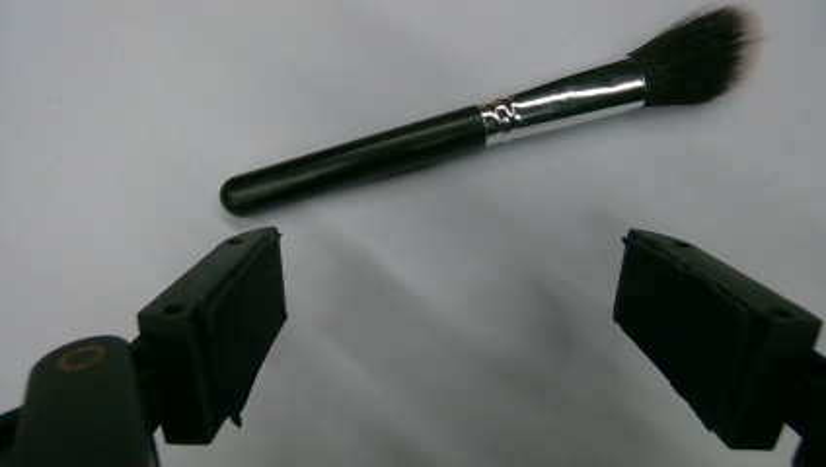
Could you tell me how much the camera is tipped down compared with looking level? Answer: 79°
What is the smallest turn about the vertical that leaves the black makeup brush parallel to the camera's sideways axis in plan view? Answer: 20°
